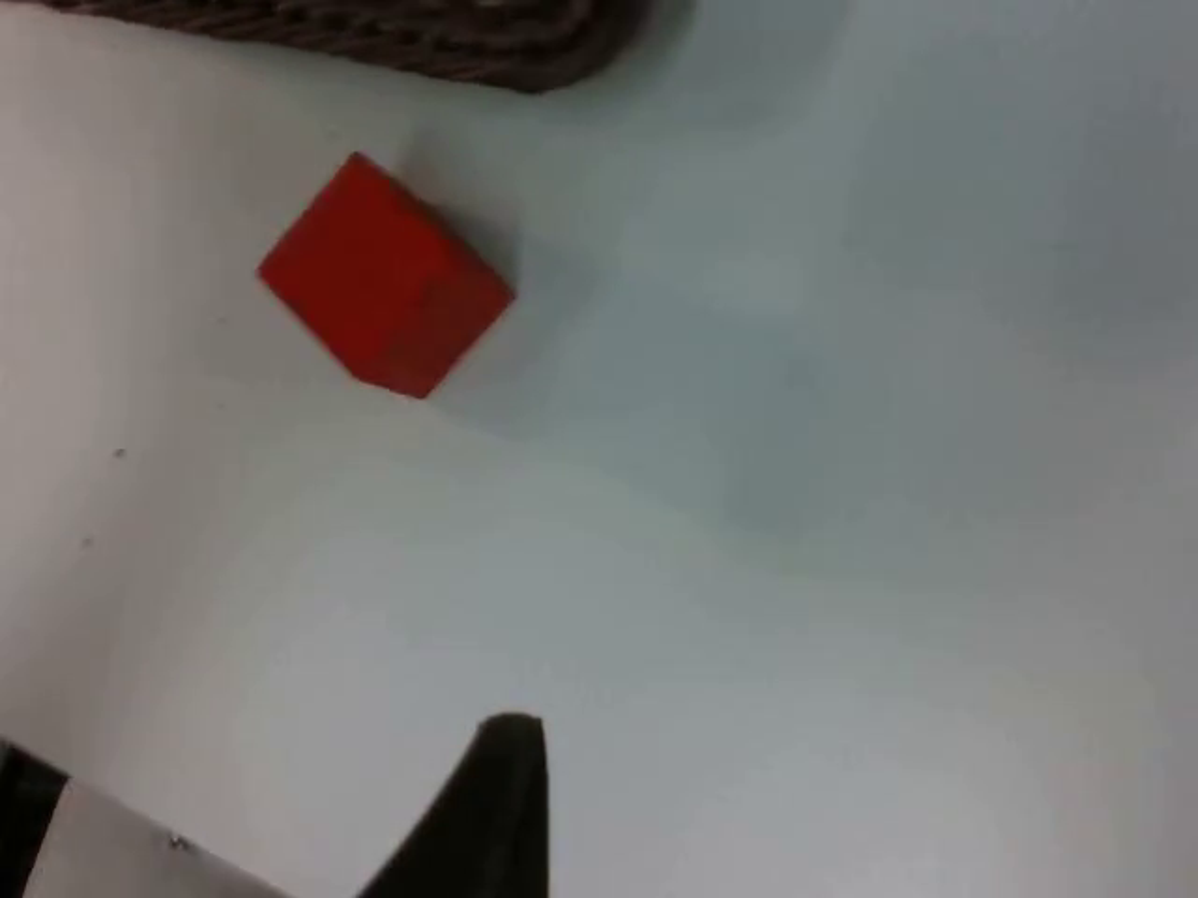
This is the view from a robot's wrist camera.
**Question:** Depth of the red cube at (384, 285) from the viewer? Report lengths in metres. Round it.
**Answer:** The camera is 0.34m from the red cube at (384, 285).

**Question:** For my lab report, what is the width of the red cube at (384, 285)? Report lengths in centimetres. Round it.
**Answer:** Something like 6cm.

